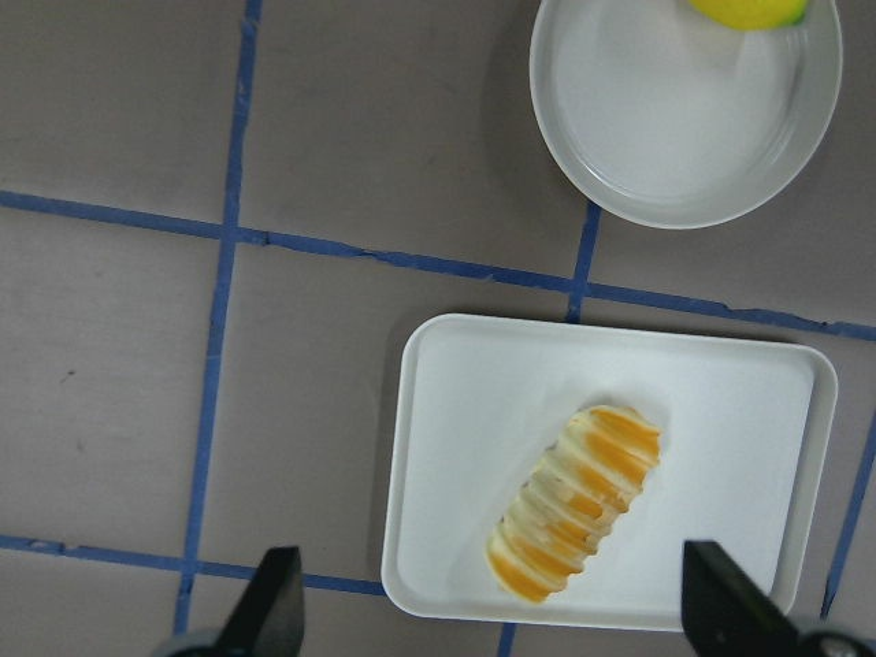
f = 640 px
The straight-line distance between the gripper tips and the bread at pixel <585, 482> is 10.7 inches.
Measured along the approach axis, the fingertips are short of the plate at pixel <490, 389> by 11.2 inches.
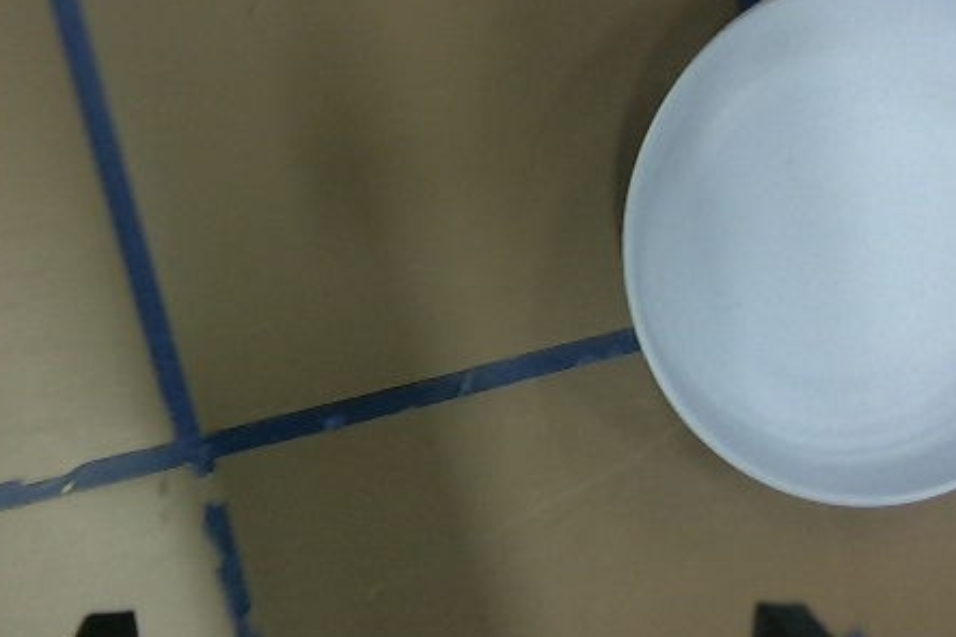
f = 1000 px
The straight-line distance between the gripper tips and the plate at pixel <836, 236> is 11.7 inches.
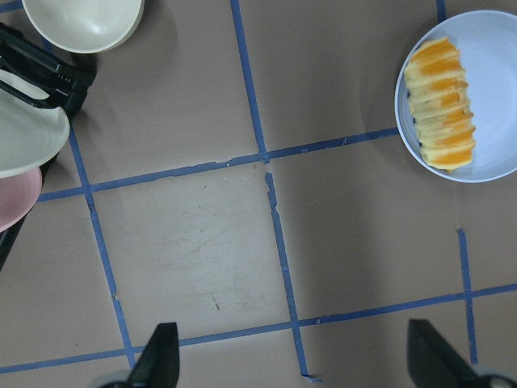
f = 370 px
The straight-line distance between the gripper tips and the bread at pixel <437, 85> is 14.4 inches.
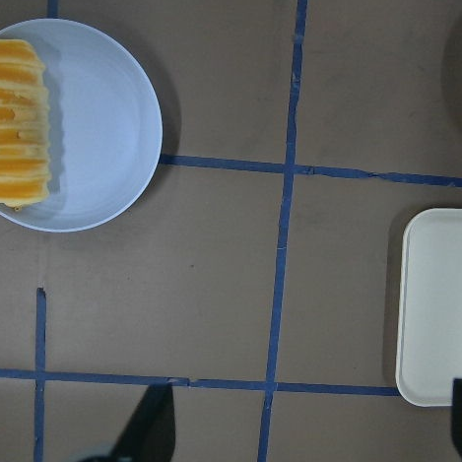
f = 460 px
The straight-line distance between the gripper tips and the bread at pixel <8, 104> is 15.4 inches.
